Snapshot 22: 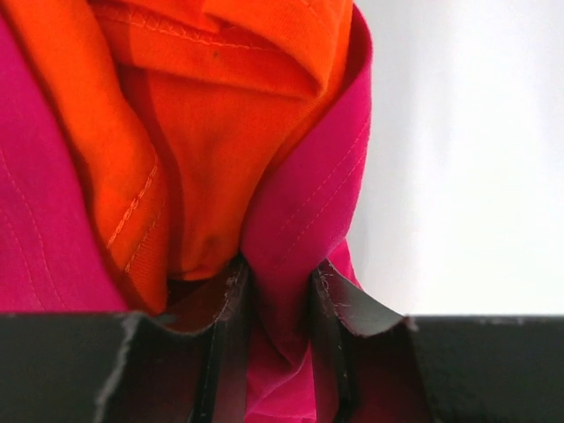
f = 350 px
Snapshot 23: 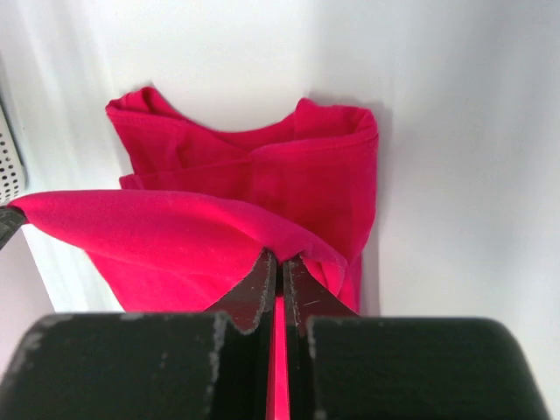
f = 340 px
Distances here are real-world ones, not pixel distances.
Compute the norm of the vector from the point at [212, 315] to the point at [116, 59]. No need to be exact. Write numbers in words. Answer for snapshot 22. three inches
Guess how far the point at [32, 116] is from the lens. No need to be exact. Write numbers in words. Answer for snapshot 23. seventeen inches
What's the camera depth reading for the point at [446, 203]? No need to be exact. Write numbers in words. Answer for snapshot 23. seven inches
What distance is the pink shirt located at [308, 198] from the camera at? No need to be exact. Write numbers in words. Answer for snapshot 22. four inches
